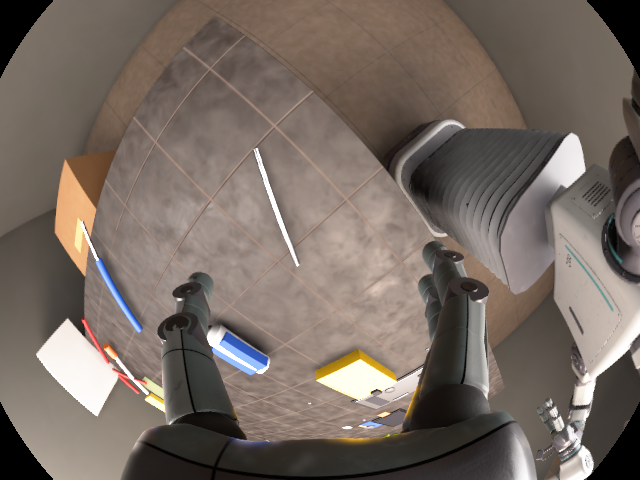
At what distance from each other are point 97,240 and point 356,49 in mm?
1317

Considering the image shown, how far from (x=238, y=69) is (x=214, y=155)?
0.483ft

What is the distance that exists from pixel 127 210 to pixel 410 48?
4.604 ft

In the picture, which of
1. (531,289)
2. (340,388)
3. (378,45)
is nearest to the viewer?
(340,388)

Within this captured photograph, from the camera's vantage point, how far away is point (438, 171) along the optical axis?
662mm

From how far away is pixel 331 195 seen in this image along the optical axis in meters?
0.334

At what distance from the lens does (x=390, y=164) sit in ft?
2.909

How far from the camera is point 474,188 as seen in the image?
0.461 metres

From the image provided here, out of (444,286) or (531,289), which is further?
(531,289)

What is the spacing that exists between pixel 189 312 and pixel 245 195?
0.276m

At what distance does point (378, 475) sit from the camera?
1.6 centimetres

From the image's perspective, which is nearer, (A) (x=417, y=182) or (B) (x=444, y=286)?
(B) (x=444, y=286)

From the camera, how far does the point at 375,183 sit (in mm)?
328

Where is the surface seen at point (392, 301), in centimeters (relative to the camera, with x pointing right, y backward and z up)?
(15.2, -42.2, -12.9)

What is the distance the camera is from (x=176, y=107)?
0.261 m

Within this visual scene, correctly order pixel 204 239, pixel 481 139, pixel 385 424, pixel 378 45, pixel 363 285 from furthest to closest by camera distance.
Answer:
1. pixel 378 45
2. pixel 385 424
3. pixel 481 139
4. pixel 363 285
5. pixel 204 239

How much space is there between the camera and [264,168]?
30.6 centimetres

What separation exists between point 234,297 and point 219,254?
0.099 m

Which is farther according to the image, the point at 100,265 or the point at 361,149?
the point at 100,265

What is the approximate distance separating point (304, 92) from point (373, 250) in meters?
0.285

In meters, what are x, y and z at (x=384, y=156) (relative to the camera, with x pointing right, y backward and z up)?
(0.320, -0.987, 0.415)

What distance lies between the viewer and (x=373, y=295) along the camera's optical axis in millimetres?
413

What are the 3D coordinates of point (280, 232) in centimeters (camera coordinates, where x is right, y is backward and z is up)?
(-6.6, -35.6, 1.2)
